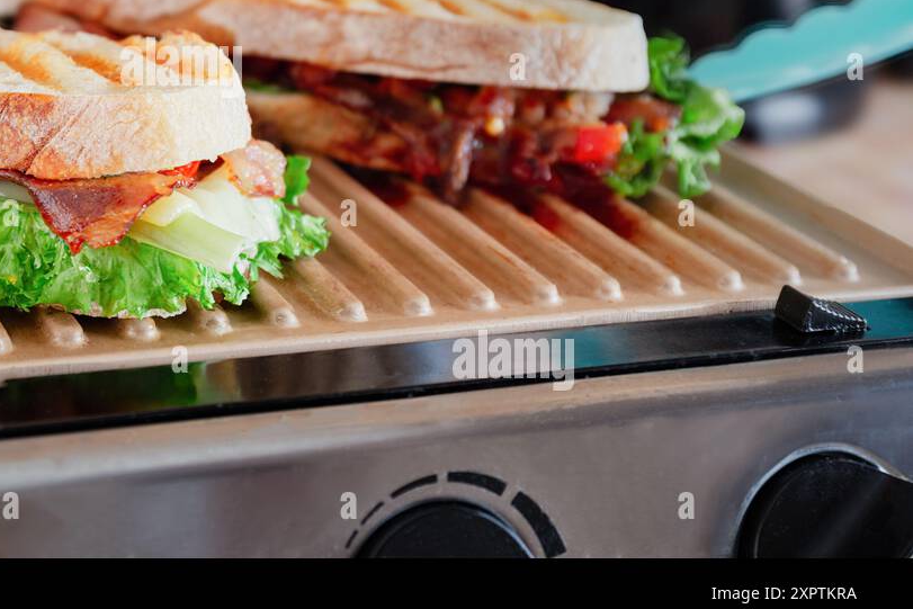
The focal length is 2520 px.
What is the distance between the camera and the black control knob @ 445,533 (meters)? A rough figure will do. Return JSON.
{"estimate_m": 0.50}
